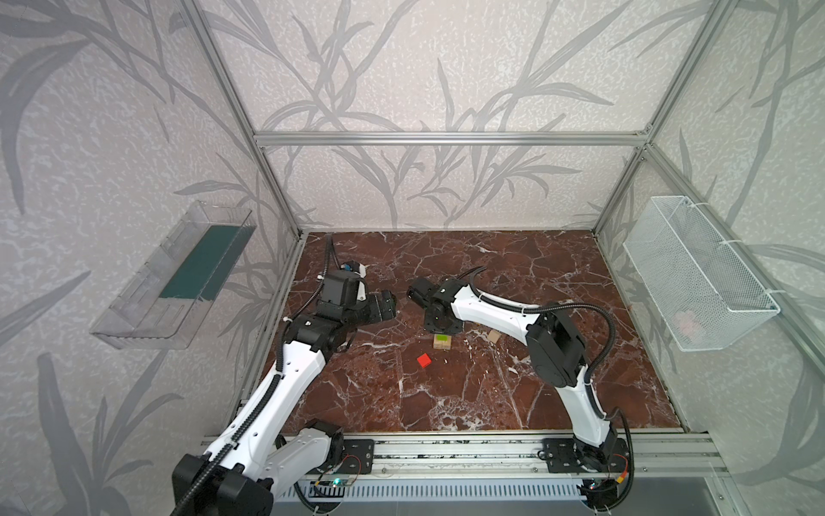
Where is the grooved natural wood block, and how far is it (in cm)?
(440, 341), 91.3 cm
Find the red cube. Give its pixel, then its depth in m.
(424, 359), 0.904 m
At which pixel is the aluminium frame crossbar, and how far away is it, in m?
(260, 139), 0.956 m
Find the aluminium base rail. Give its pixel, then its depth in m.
(465, 454), 0.766 m
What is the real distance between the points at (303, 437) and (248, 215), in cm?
51.4
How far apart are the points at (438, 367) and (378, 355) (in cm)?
17.6
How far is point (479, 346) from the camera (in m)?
0.94
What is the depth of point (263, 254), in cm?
106.8
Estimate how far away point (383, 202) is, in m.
1.19
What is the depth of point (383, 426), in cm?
80.0
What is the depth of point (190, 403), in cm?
74.5
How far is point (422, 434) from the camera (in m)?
0.79
